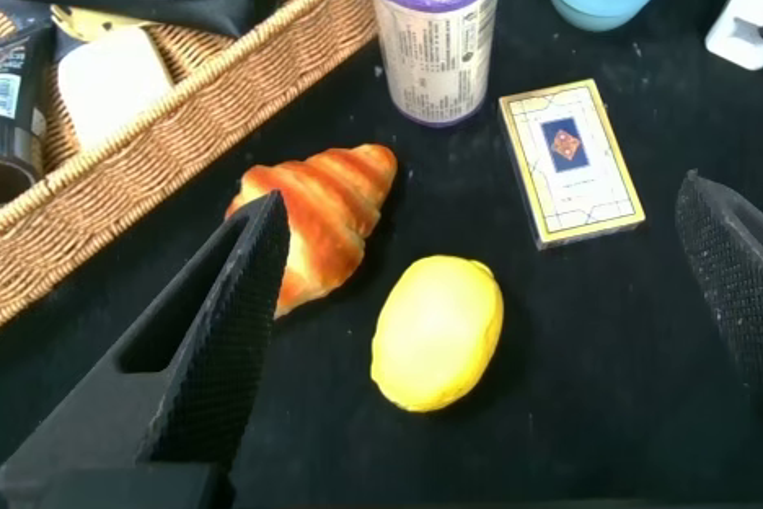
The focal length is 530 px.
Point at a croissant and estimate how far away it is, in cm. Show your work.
Location: (336, 185)
Endpoints: (299, 162), (353, 271)
Apparent size = √((353 - 299)² + (271 - 162)²) = 122 px
Physical size ≈ 6.7 cm
Depth = focal length · physical size / apparent size = 530 · 6.7 / 122 = 29.1 cm
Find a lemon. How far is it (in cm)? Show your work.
Location: (441, 317)
Endpoints: (400, 405), (473, 261)
Apparent size = √((473 - 400)² + (405 - 261)²) = 161 px
Physical size ≈ 7.6 cm
Depth = focal length · physical size / apparent size = 530 · 7.6 / 161 = 25.0 cm
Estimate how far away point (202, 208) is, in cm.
32.8
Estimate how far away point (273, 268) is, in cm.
10.7
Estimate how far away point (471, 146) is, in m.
0.338
